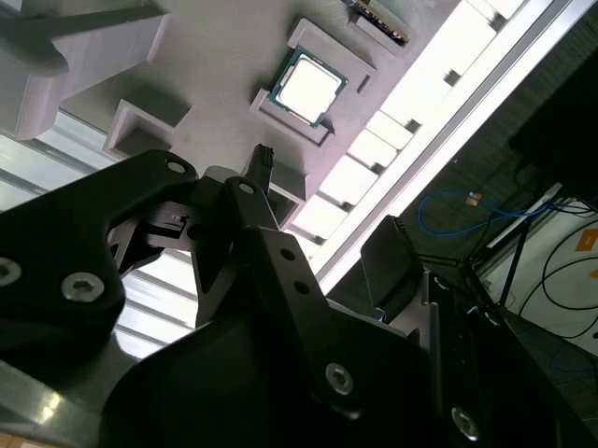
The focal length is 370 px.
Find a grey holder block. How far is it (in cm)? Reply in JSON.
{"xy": [273, 114], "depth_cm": 24.5}
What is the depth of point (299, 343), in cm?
6.8
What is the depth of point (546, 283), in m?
1.308
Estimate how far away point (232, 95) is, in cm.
24.7
